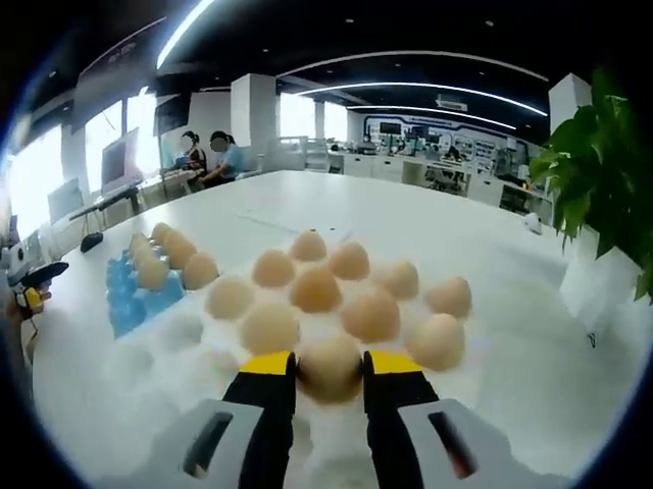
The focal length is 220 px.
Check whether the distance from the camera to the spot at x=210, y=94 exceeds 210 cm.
Yes.
